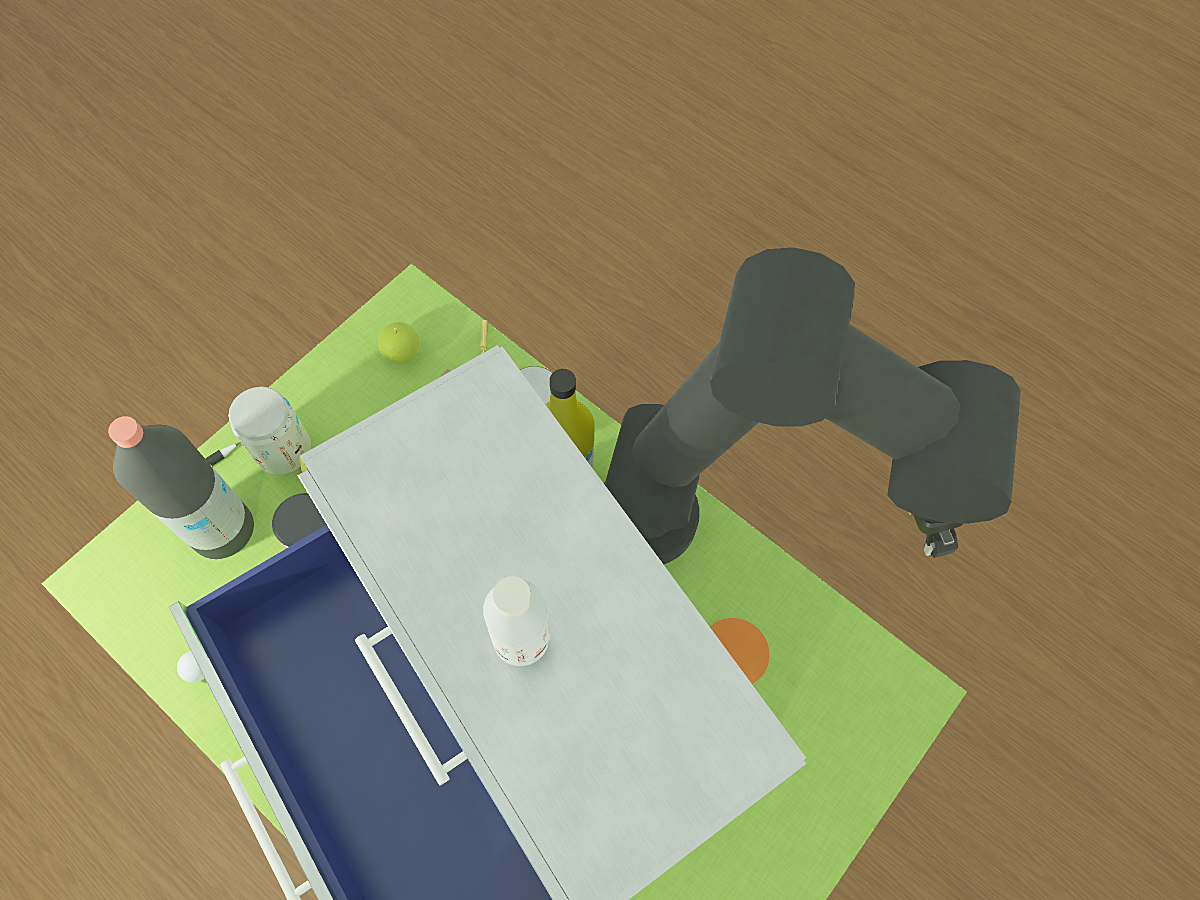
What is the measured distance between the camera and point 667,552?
4.145 feet

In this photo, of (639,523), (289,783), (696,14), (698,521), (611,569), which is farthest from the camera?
(696,14)

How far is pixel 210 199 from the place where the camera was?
2626mm

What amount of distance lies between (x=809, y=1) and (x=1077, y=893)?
8.455 feet

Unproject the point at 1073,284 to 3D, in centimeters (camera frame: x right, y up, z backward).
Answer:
(128.3, 44.8, -257.2)

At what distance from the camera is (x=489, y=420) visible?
98.1 centimetres

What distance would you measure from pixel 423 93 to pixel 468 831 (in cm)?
233.6

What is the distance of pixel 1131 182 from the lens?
8.942ft

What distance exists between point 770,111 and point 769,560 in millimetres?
1918

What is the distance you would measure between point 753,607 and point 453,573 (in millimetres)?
507

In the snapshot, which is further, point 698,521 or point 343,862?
point 698,521

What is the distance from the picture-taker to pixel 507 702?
2.829ft

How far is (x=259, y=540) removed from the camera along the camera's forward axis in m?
1.294

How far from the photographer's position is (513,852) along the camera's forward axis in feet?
3.349

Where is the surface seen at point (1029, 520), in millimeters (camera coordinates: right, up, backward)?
(1032, -169, -2281)

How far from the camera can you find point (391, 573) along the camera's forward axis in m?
0.911
